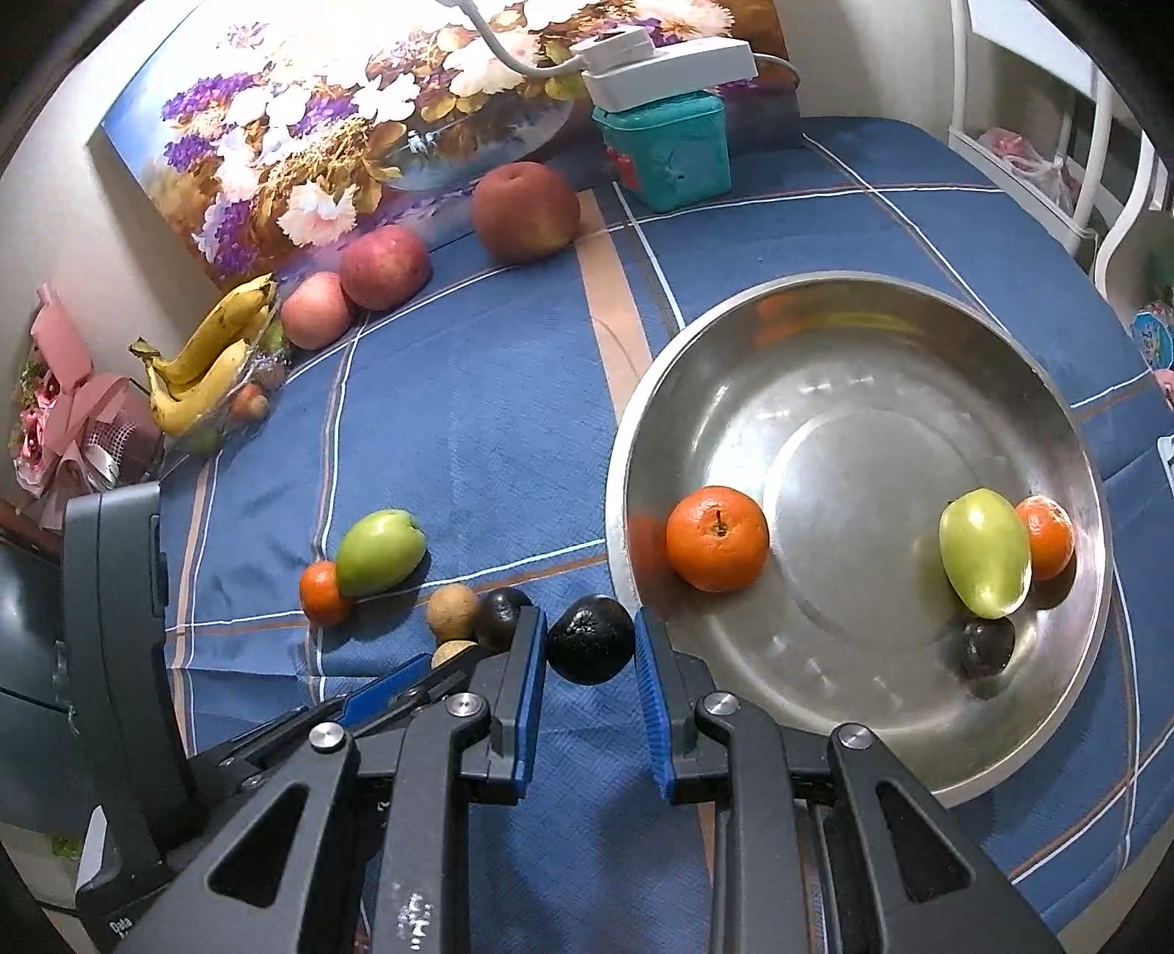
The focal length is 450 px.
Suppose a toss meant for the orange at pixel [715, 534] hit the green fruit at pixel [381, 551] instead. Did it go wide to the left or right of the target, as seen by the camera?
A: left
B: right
A
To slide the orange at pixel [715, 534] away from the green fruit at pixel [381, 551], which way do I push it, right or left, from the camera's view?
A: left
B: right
B
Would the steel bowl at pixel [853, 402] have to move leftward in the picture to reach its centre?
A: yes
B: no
A
